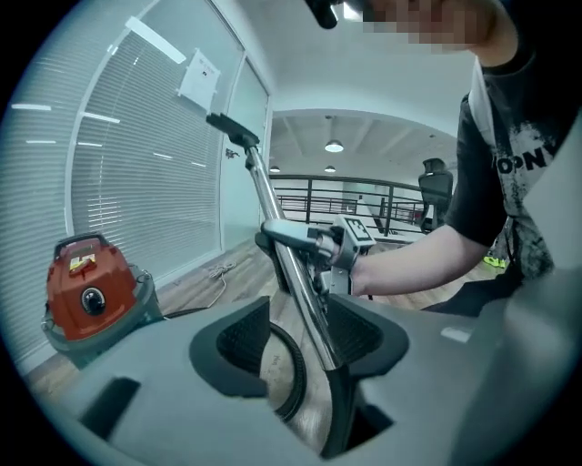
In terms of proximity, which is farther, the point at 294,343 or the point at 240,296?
the point at 240,296

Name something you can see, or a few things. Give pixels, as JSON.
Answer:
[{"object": "shiny metal wand", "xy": [273, 214]}, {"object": "white cable", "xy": [215, 276]}, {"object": "office chair", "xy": [437, 189]}]

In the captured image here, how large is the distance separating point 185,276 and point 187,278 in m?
0.05

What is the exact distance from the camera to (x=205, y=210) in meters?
1.08

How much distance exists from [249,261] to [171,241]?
0.65 meters

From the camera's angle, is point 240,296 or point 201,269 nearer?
point 240,296

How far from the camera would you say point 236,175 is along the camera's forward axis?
1.46 meters

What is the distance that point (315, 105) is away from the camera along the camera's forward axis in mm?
1759

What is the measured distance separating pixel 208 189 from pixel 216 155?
344 mm

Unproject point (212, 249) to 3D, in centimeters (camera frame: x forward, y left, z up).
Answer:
(119.9, 78.0, -19.2)

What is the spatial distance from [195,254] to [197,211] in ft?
1.17

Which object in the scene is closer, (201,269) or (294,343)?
(294,343)

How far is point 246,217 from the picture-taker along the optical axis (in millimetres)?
1776

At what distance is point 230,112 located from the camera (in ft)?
3.60

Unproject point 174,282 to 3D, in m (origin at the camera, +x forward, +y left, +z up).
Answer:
(0.720, 0.807, -0.357)

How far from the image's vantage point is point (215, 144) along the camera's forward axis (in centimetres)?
103.8

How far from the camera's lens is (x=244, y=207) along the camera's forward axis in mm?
1683

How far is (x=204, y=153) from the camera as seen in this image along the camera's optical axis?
944mm
